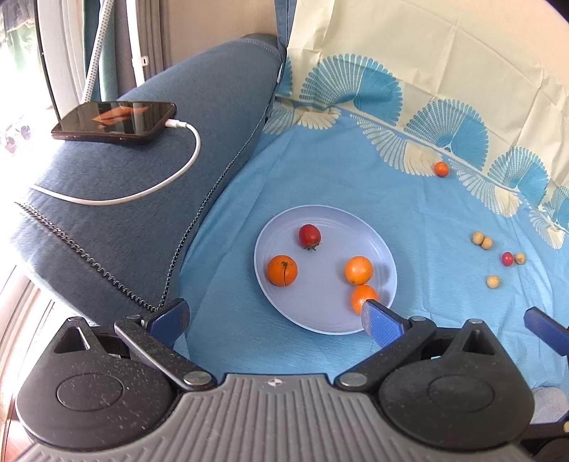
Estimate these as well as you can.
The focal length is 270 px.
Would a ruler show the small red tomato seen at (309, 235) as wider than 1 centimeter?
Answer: yes
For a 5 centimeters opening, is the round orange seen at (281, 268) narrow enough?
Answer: yes
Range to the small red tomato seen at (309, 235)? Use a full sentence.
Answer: The distance between the camera and the small red tomato seen at (309, 235) comes out to 35.0 centimeters.
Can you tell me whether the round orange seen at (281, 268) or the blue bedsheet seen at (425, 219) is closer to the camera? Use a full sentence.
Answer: Of the round orange seen at (281, 268) and the blue bedsheet seen at (425, 219), the lower depth value goes to the round orange.
